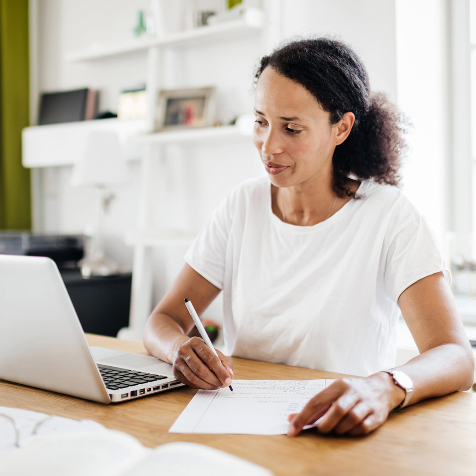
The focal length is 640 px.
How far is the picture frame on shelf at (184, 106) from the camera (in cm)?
256.8
